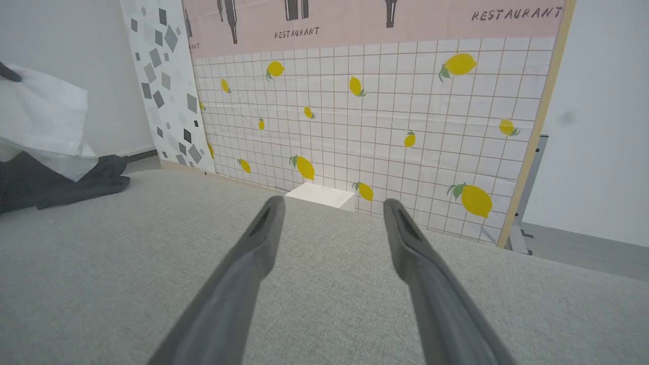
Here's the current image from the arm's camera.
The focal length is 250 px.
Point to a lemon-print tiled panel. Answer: x=380, y=111
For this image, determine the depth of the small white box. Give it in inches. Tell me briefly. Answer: It's 35.7 inches away.
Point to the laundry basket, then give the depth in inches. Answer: There isn't a laundry basket in this view.
